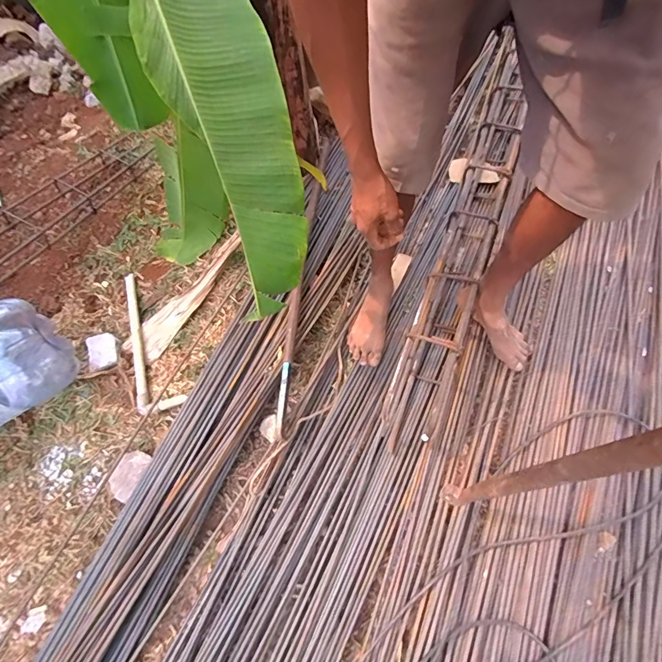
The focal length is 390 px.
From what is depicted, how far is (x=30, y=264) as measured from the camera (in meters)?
1.147

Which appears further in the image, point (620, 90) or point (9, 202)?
point (9, 202)

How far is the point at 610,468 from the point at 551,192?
0.457 metres

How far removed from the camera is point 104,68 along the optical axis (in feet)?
2.543

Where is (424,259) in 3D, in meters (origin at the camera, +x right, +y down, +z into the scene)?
(0.257, -0.196, 1.086)

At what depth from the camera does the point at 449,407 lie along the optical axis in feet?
2.998

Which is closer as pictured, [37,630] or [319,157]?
[37,630]

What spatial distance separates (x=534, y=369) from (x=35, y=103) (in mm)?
1961

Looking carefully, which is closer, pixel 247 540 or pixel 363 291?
pixel 247 540

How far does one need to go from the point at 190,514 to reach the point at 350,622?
37.3 cm

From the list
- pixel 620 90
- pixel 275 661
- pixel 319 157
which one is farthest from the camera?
pixel 319 157

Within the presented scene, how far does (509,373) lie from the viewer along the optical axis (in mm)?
943

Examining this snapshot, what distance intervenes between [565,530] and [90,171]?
163.0 centimetres

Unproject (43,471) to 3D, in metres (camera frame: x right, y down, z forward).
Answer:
(-0.665, 0.325, 0.915)

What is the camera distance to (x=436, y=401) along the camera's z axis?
921mm

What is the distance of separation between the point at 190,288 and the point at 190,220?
185 millimetres

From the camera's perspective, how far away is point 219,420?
0.861 metres

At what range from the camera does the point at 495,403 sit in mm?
910

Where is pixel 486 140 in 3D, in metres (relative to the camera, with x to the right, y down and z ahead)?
(0.497, -0.608, 1.260)

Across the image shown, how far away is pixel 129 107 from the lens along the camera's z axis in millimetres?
833

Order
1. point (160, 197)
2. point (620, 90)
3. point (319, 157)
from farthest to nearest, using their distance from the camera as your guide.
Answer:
point (160, 197) → point (319, 157) → point (620, 90)

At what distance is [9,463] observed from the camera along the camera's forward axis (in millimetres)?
922

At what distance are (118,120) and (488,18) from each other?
726 mm
